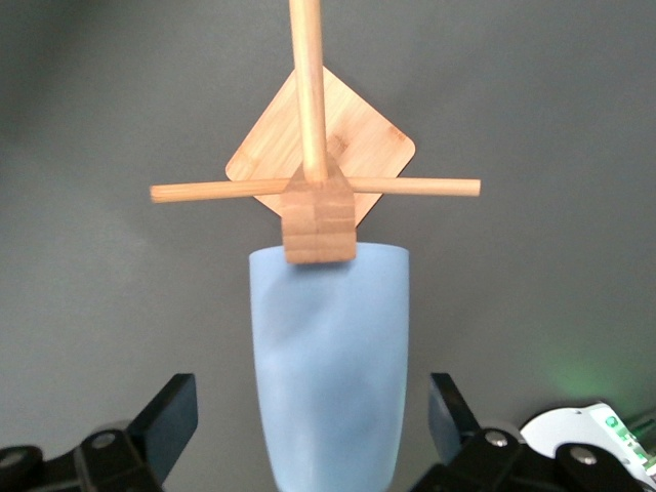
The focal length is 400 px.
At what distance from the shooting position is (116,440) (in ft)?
0.352

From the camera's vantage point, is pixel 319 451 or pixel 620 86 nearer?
pixel 319 451

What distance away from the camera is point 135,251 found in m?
0.483

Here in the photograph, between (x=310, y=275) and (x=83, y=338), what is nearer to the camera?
(x=310, y=275)

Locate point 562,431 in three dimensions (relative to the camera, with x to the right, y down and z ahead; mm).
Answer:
(306, 243, 520)

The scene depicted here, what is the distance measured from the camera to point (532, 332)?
53.7 centimetres

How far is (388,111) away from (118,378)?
0.489 meters

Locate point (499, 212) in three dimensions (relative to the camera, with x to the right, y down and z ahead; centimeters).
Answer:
(21.0, -4.3, 49.2)

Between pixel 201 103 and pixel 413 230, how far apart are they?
0.289 metres

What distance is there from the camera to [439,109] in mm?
456

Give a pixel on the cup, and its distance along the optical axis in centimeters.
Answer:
(328, 359), 15.7 centimeters

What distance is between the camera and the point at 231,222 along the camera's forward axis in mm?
479

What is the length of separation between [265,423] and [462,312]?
15.88 inches

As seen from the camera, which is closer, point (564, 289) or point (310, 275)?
point (310, 275)

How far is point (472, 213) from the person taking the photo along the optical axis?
1.610 feet

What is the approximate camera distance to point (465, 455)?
99 millimetres

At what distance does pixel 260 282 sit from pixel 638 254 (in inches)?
21.77

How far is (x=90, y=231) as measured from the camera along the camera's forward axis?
47.4 centimetres
